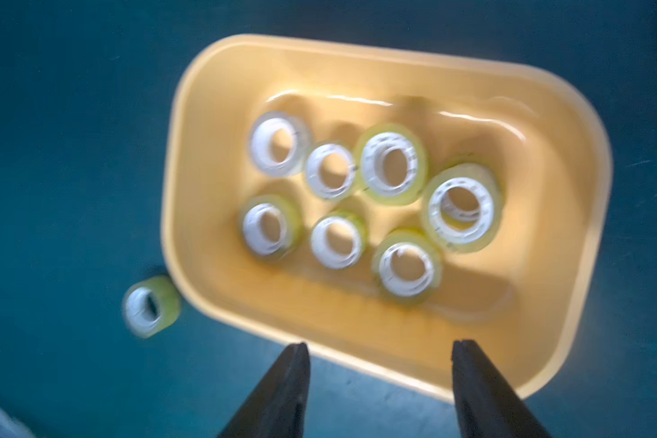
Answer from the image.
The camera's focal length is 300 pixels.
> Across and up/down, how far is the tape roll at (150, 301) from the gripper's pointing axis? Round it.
Move the gripper 20 centimetres to the left and 11 centimetres down.
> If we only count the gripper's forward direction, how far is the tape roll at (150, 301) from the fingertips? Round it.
14 centimetres from the fingertips.
